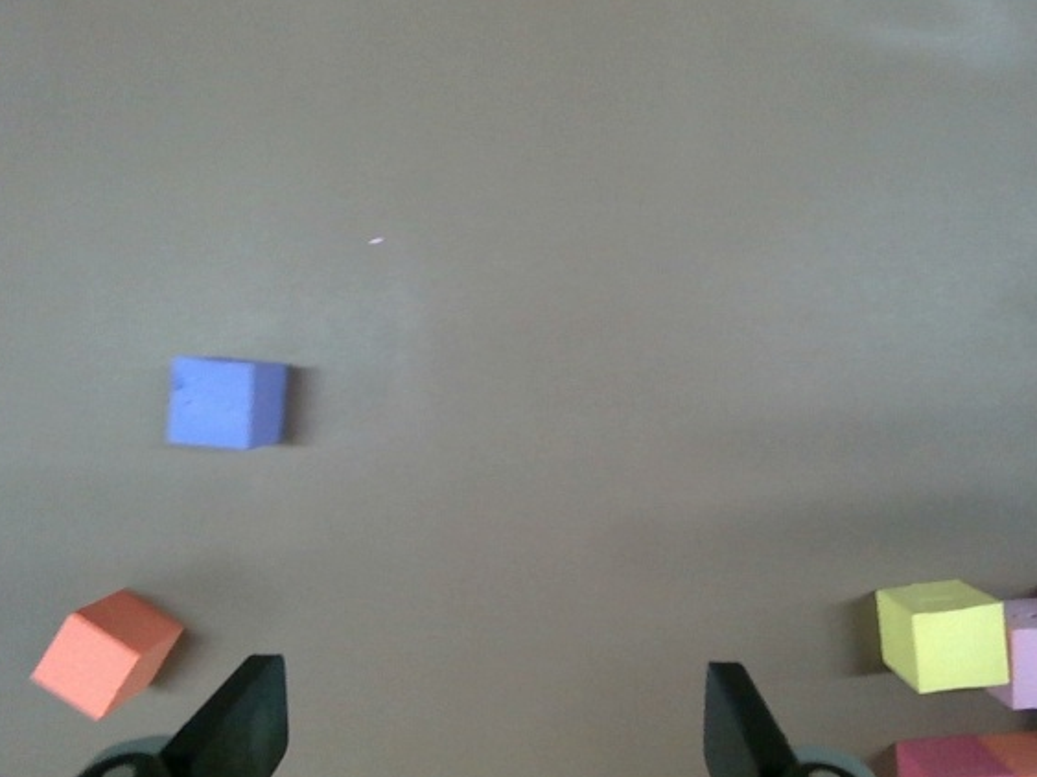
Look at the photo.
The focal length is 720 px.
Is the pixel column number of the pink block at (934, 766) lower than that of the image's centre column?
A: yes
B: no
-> B
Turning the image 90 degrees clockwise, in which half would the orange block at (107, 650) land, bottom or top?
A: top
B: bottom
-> A
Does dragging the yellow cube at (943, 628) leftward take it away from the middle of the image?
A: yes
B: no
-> B
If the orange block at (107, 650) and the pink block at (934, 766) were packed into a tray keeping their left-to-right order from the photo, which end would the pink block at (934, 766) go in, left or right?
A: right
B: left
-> A
